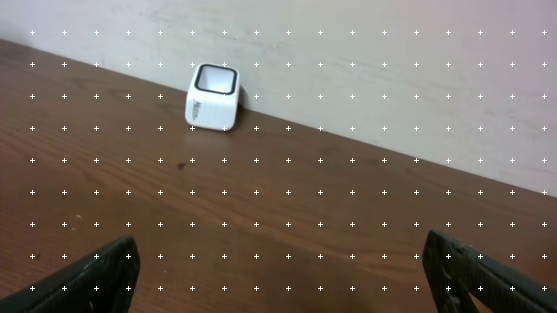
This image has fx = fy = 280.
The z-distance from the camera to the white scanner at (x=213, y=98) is 0.49 meters.
